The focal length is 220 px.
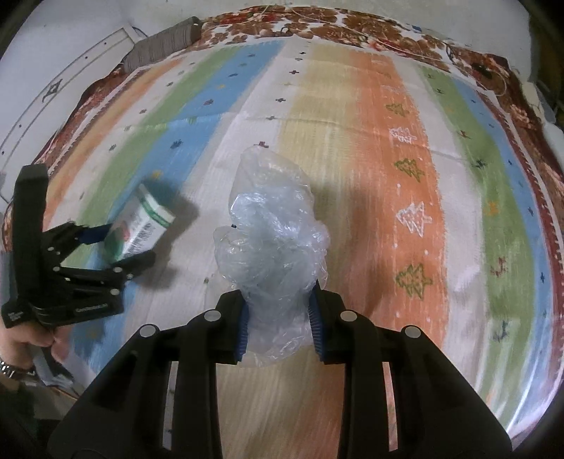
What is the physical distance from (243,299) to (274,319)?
0.072ft

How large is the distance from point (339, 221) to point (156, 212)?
0.573 feet

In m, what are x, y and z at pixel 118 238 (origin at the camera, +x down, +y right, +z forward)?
(0.015, -0.163, 0.174)

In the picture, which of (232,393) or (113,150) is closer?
(232,393)

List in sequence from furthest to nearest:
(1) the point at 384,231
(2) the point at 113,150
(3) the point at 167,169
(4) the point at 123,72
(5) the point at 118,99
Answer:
(4) the point at 123,72
(5) the point at 118,99
(2) the point at 113,150
(3) the point at 167,169
(1) the point at 384,231

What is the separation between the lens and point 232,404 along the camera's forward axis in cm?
13.5

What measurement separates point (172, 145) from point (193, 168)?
8.1 cm

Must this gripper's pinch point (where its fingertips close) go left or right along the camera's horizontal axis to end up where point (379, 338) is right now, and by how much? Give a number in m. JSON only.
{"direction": "right", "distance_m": 0.037}

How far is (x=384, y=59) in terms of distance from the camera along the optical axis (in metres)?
0.398

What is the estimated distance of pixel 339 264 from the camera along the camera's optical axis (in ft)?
0.621

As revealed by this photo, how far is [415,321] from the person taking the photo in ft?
0.511

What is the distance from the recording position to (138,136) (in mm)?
328

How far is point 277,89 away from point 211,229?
27.4cm

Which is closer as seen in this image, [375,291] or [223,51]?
[375,291]

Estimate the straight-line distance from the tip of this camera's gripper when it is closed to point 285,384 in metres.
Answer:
0.098

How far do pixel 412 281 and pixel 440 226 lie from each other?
0.247 ft

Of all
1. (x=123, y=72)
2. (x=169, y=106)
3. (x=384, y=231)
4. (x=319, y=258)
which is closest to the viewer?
(x=319, y=258)

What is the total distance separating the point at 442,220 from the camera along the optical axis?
19.6 cm

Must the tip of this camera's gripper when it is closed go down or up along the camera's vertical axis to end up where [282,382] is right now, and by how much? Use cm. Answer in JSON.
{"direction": "down", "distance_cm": 9.6}

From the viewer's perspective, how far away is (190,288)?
18.9cm

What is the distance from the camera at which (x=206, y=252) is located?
0.207 meters

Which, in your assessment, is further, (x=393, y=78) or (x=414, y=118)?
(x=393, y=78)

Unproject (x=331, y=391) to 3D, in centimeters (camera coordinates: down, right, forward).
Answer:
(14.0, 4.3, 13.7)

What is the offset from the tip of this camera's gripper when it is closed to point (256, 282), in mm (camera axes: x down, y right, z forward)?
(-9, -12, -30)

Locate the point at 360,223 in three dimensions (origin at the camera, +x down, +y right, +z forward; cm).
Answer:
(0.0, 8.0, 20.5)

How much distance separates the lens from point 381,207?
0.693ft

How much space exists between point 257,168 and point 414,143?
250 millimetres
